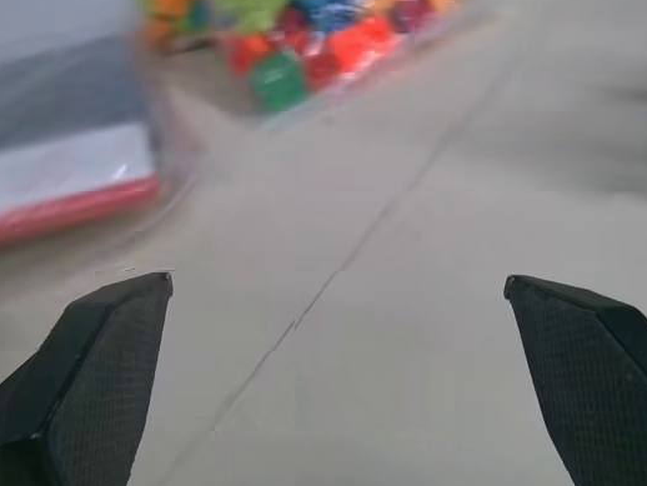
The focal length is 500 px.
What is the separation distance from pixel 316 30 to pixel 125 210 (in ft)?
0.691

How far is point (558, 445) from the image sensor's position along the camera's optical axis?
0.279 ft

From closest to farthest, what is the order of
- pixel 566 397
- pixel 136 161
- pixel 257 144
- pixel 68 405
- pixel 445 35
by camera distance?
pixel 68 405 < pixel 566 397 < pixel 136 161 < pixel 257 144 < pixel 445 35

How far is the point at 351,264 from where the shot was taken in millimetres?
259

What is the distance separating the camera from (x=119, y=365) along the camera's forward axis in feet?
0.239

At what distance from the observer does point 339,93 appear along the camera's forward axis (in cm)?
39.7

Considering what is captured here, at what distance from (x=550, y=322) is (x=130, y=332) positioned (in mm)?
73

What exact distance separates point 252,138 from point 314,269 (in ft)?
0.493

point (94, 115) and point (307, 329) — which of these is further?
point (94, 115)

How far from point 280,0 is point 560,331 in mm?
401

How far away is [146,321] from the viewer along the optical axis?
8.7 centimetres

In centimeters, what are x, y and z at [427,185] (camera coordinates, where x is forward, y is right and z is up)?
(29.9, 6.2, 3.4)

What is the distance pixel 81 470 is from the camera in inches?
2.38

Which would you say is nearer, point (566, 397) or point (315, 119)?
point (566, 397)

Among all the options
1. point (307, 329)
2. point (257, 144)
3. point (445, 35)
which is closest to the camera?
point (307, 329)

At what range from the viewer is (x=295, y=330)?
0.231 meters

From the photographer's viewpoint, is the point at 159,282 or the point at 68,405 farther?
the point at 159,282

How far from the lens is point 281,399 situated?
204mm

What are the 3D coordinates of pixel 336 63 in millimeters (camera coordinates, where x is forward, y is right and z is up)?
(392, 10, 142)

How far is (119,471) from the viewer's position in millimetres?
71

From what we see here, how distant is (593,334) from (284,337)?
0.546 feet

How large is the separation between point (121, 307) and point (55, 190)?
238mm

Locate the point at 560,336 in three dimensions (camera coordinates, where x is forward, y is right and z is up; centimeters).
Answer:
(8.6, 4.1, -1.6)
